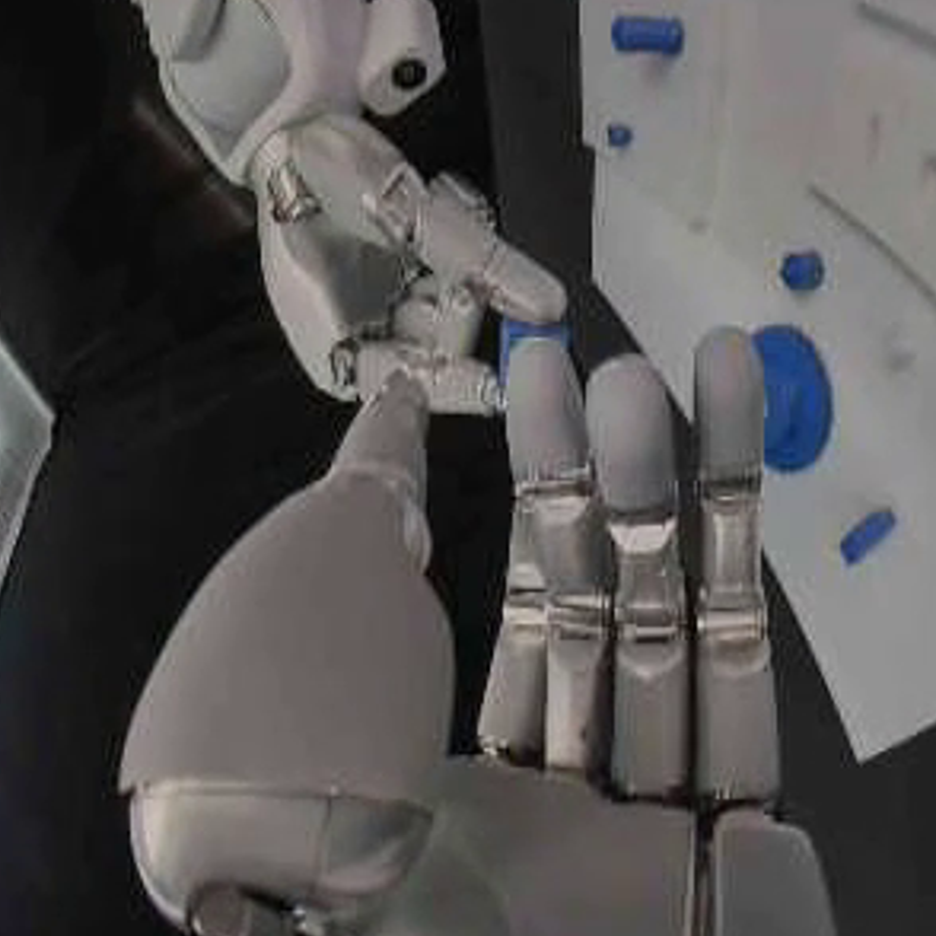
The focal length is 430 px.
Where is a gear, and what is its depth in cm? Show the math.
Location: (784, 396)
Endpoints: (788, 327), (803, 469)
Size in pixels = sqrt((803 - 788)**2 + (469 - 327)**2) = 143 px
Real size ~ 5.7 cm
Depth = focal length * real size / size in pixels = 430 * 5.7 / 143 = 17.1 cm
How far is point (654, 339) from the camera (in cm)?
30.7
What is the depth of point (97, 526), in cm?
95.8
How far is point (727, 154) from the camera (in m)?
0.17
